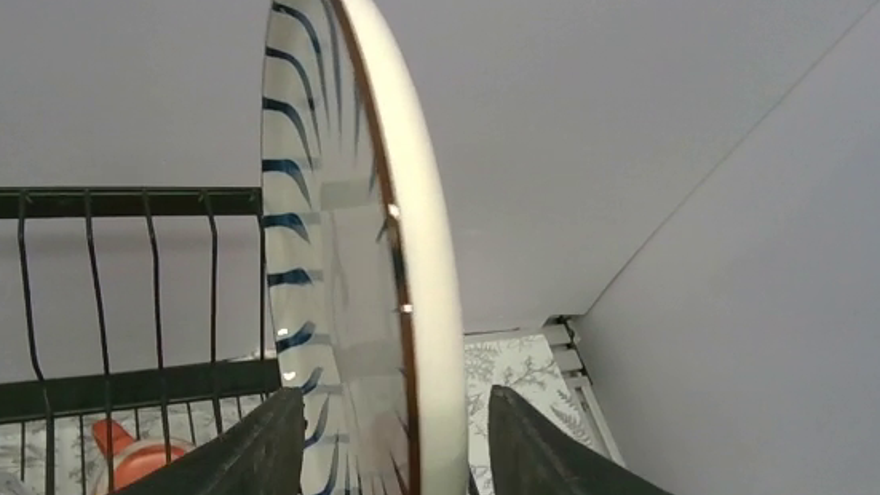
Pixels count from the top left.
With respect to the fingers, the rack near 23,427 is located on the left.
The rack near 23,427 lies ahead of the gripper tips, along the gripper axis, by 13.2 cm.
